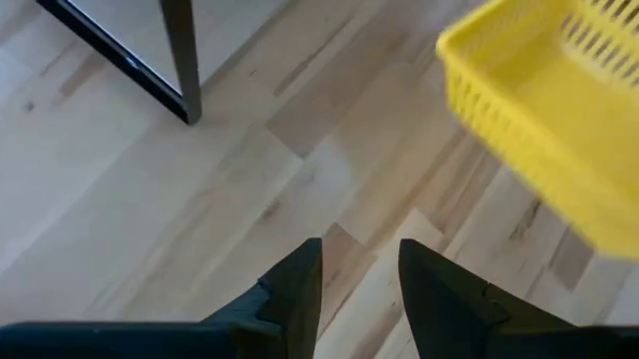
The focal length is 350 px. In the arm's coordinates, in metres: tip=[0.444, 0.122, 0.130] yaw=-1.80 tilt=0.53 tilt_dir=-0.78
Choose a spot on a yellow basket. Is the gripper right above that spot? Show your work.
Yellow basket: at (562, 63)
Spot straight below the gripper: (291, 241)
Gap right in the picture: about 0.216 m
Gap up in the picture: about 0.144 m
Picture right, in the arm's axes = (cos(yaw), sin(yaw)) = (cos(-1.80), sin(-1.80)) = (-0.227, -0.974)
Picture up, in the arm's axes = (-sin(yaw), cos(yaw)) = (0.974, -0.227)
Move = gap right * picture right + gap up * picture up = 0.216 * (-0.227, -0.974) + 0.144 * (0.974, -0.227) = (0.091, -0.243) m
New position = tip + move = (0.444, 0.122) + (0.091, -0.243) = (0.535, -0.121) m
Length of the move = sqrt(0.091^2 + (-0.243)^2) = 0.259 m
Lined up (within 0.02 m)? 0.259 >= 0.02, so no
